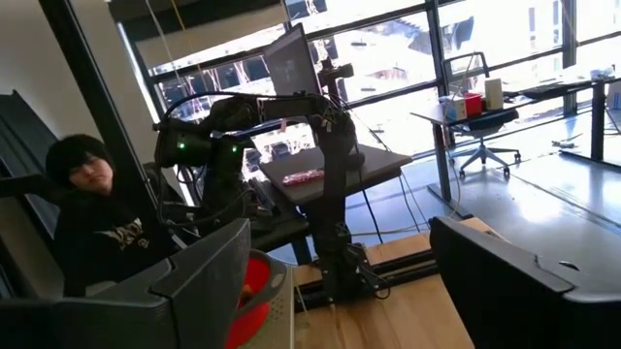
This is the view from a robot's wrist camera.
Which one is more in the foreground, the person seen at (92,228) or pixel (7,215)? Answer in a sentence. The person seen at (92,228) is closest.
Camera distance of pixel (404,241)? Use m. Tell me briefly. Roughly 0.88 meters from the viewpoint.
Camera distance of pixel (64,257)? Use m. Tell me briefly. Roughly 1.22 meters from the viewpoint.
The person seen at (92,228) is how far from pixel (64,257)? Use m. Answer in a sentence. My estimate is 0.16 meters.
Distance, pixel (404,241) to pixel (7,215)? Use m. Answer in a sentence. I get 2.75 meters.
